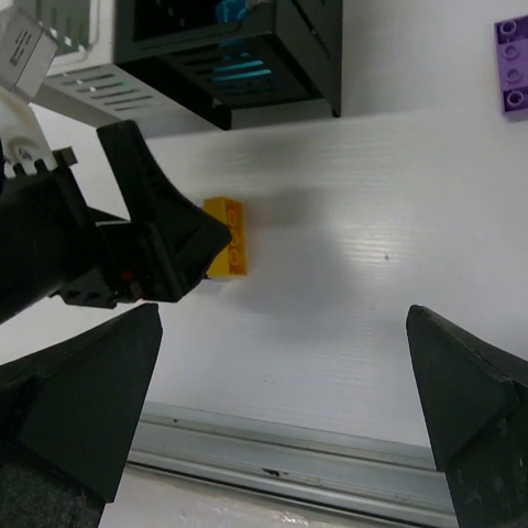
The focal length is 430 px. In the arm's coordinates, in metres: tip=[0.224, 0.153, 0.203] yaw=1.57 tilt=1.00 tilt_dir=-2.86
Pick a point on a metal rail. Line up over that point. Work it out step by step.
Metal rail: pixel (300, 457)
Where the gripper would land: (394, 303)
Error right in the picture ≈ -0.078 m
Error up in the picture ≈ -0.126 m
Picture right, in the arm's axes = (cos(yaw), sin(yaw)) = (cos(1.57), sin(1.57)) = (0.001, 1.000)
Picture up, in the arm's axes = (-sin(yaw), cos(yaw)) = (-1.000, 0.001)
Move = error right × picture right + error up × picture up = -0.078 × (0.001, 1.000) + (-0.126) × (-1.000, 0.001) = (0.126, -0.078) m
Goal = tip + move = (0.224, 0.153) + (0.126, -0.078) = (0.350, 0.075) m
Length of the move = √(0.126² + (-0.078)²) = 0.148 m
Lined up to begin with (within 0.02 m)? 0.148 ≥ 0.02, so no
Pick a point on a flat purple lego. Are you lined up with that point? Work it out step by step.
Flat purple lego: pixel (527, 62)
Where the gripper would land: (394, 303)
Error right in the picture ≈ 0.093 m
Error up in the picture ≈ 0.157 m
Picture right, in the arm's axes = (cos(yaw), sin(yaw)) = (cos(1.57), sin(1.57)) = (0.001, 1.000)
Picture up, in the arm's axes = (-sin(yaw), cos(yaw)) = (-1.000, 0.001)
Move = error right × picture right + error up × picture up = 0.093 × (0.001, 1.000) + 0.157 × (-1.000, 0.001) = (-0.157, 0.093) m
Goal = tip + move = (0.224, 0.153) + (-0.157, 0.093) = (0.067, 0.246) m
Length of the move = √((-0.157)² + 0.093²) = 0.182 m
Lined up (within 0.02 m)? 0.182 ≥ 0.02, so no
